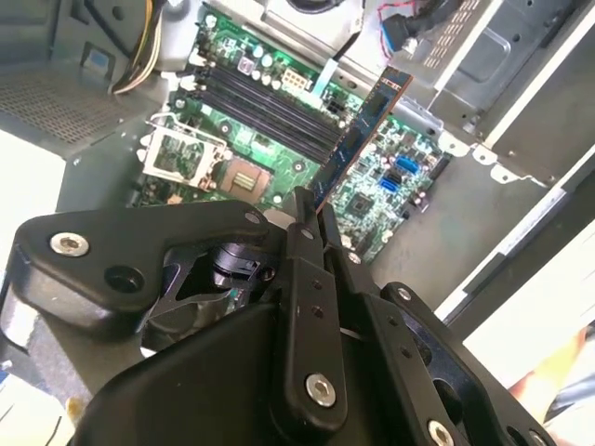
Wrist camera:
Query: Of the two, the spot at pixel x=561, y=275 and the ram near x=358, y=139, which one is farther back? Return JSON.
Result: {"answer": "spot at pixel x=561, y=275"}
